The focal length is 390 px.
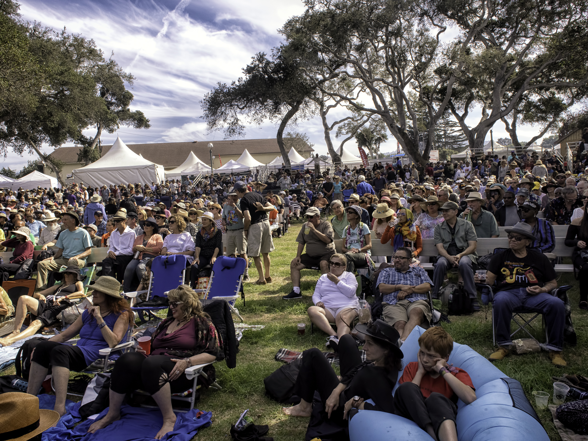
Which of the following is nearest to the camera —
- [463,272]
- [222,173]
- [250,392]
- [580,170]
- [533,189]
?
[250,392]

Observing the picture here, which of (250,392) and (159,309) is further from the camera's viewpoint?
(159,309)

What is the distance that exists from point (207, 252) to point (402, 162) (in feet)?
77.6

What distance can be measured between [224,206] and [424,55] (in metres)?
17.1

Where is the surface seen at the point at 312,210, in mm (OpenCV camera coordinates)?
(301, -159, 6409)

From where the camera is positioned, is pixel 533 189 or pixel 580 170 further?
pixel 580 170

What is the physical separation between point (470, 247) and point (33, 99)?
2055 cm

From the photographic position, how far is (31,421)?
234 cm

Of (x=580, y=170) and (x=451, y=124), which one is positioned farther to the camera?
(x=451, y=124)

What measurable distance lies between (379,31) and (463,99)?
14355 mm

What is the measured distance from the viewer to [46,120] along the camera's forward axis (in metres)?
23.5

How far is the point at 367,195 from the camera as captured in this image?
366 inches

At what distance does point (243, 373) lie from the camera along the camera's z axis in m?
3.98

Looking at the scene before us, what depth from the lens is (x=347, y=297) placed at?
15.4 ft

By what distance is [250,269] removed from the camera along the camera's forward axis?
27.7 ft

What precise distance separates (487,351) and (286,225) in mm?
9772

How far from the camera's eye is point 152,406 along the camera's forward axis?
3.38m

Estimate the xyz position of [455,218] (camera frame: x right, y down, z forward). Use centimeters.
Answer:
(234, -3, 572)

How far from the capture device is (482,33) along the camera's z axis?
2191 centimetres

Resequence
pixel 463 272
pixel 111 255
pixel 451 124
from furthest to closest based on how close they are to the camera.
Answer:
pixel 451 124, pixel 111 255, pixel 463 272

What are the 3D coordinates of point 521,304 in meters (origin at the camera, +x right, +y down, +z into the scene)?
(2.33, 0.86, 4.05)

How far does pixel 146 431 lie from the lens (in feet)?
10.1

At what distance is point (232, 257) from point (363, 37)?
17.6 m
